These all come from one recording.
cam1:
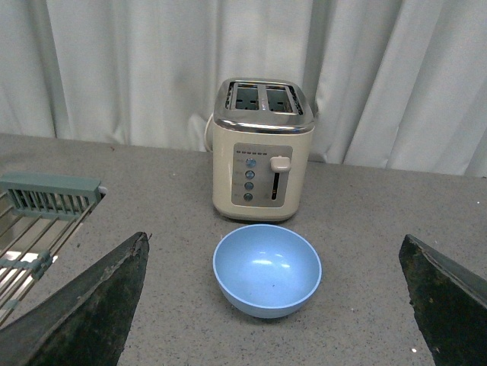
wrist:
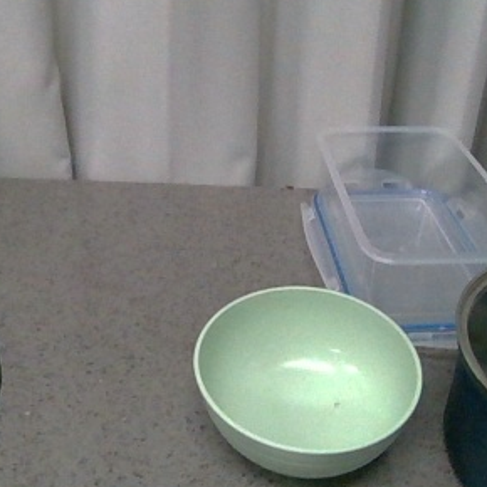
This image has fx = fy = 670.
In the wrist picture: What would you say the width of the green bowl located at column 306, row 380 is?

~13 cm

